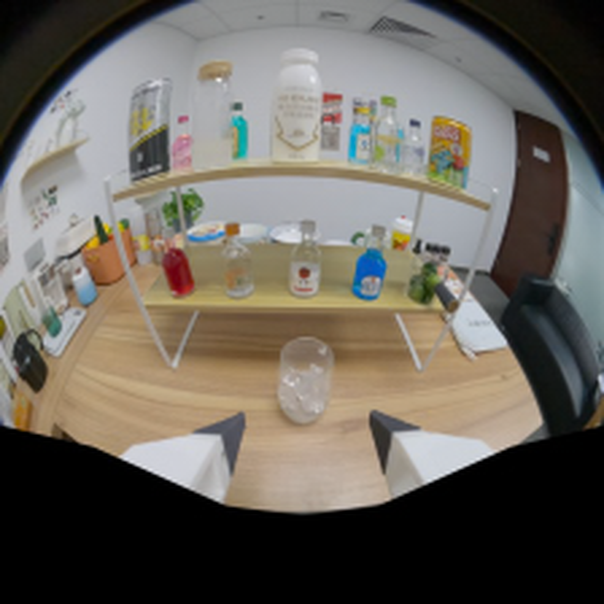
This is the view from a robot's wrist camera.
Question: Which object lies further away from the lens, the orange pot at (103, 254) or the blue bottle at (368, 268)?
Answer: The orange pot

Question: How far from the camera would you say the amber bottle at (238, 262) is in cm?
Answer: Approximately 27.5 cm

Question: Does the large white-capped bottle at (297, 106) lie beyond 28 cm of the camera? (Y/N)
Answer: N

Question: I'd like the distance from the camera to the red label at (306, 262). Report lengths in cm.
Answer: Approximately 27.9 cm

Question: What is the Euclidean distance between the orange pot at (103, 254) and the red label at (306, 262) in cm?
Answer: Approximately 69.1 cm

